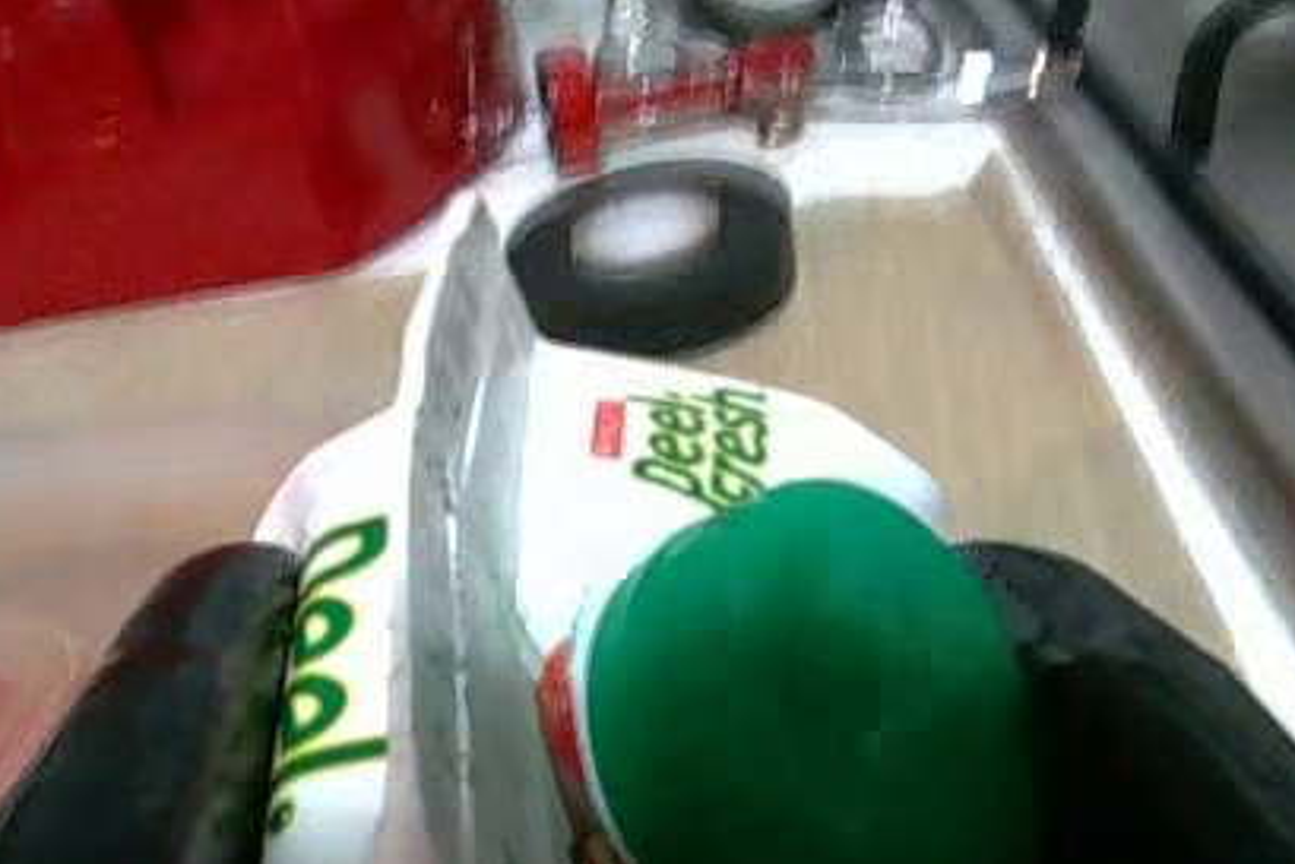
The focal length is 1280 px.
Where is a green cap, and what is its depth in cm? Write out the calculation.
Location: (802, 688)
Edges: (594, 774), (1021, 679)
Size in the image = √((1021 - 594)² + (774 - 679)²) = 437 px
Real size ≈ 2.5 cm
Depth = focal length × real size / size in the image = 1280 × 2.5 / 437 = 7.3 cm
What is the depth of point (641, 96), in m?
0.389
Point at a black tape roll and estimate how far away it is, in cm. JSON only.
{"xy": [647, 257], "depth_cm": 31.1}
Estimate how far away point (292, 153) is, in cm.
34.3
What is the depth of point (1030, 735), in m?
0.073
